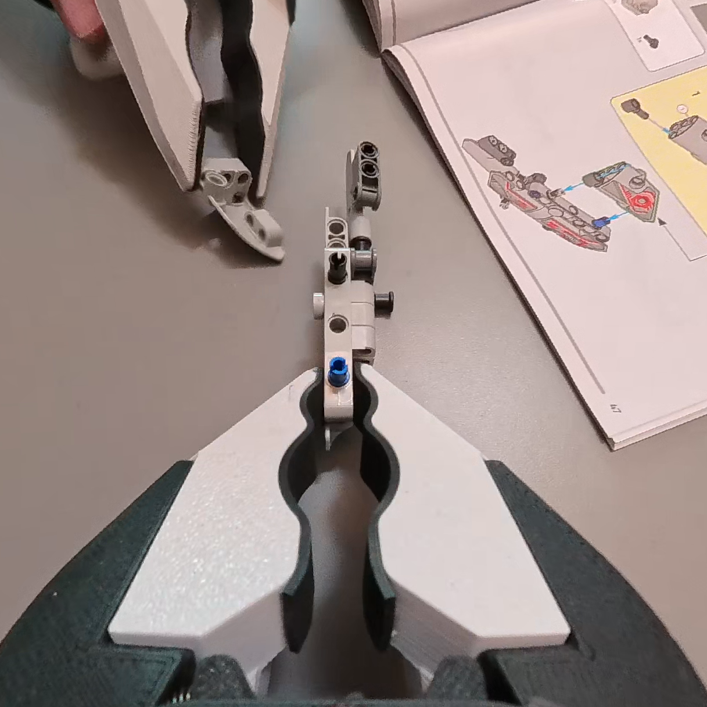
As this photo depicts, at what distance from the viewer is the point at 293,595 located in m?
0.066

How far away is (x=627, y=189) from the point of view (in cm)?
19.5

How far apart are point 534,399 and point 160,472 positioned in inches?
5.02

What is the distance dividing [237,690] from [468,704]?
27mm

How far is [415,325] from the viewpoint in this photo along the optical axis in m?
0.172

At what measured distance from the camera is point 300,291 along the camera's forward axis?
17.9 centimetres

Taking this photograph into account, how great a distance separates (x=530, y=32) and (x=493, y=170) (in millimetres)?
75

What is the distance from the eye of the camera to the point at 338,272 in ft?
0.458

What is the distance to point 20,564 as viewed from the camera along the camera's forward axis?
5.38 inches

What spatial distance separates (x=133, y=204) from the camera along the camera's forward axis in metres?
0.197

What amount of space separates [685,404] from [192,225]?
0.190 m

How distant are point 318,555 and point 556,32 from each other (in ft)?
0.783

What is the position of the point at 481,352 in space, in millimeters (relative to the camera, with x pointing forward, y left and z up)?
(167, -45, -1)

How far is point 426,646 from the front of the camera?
65 mm

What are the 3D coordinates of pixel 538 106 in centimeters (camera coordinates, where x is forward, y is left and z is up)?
(21.1, -7.6, 10.0)

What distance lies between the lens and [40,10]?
9.79 inches

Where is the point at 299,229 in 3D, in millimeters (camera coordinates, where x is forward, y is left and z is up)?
(191, 22, 47)

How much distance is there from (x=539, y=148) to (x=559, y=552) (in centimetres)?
17.7
